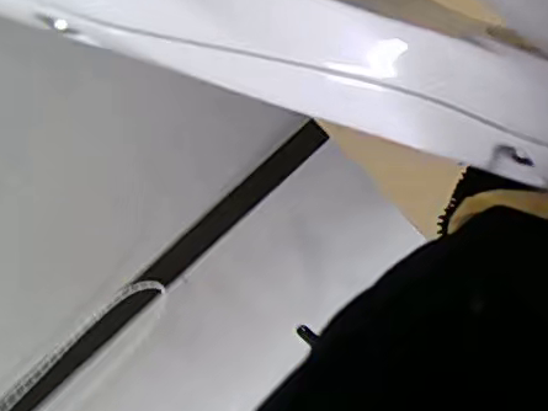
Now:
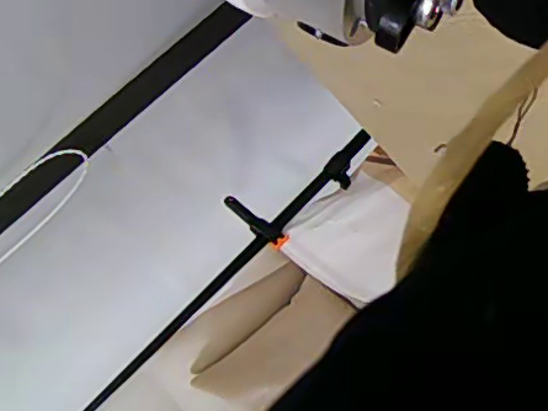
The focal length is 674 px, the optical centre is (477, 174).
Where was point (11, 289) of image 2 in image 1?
out of view
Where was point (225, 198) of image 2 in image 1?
[297, 327]
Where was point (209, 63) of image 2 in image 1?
[281, 192]
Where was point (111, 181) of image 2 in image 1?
[186, 312]
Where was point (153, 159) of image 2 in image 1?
[226, 288]
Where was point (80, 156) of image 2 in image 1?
[158, 289]
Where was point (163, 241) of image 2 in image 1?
[234, 373]
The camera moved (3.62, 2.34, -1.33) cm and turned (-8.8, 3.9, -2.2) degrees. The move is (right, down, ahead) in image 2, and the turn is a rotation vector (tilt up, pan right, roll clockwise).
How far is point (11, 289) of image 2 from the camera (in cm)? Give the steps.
In image 1: out of view, so can't triangulate
Depth: about 86.9 cm
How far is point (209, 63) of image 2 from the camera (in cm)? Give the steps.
In image 1: (281, 192)
Lens distortion: small
With the camera's turn undone = (281, 192) rotated by (8.8, -3.9, 2.2) degrees = (230, 79)
Disparity in x = 230 - 209 = 21 px
Pixels from centre = 230 - 477 = -247 px
Depth = (focal length * move right - pixels from centre * move ahead) / disparity = (674 * 3.62 - (-247) * (-1.33)) / 21 = (2439.88 - 328.51) / 21 = 2111.37 / 21 = 100.5 cm
